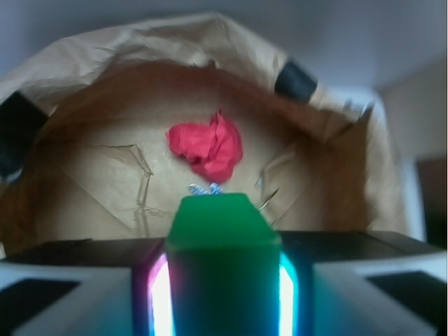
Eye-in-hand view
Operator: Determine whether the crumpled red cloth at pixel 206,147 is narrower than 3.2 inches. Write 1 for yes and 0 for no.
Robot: 1
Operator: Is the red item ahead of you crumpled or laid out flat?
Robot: Crumpled up.
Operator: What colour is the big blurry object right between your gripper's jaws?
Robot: It is green.
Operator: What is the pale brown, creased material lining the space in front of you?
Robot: It looks like crinkled brown paper or a paper bag.
